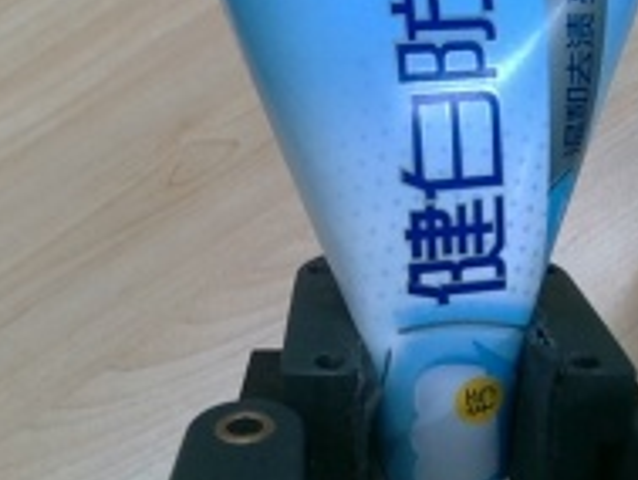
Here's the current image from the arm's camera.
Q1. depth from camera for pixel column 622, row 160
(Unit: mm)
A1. 276 mm

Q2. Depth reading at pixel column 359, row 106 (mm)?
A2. 74 mm

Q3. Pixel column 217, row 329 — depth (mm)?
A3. 266 mm

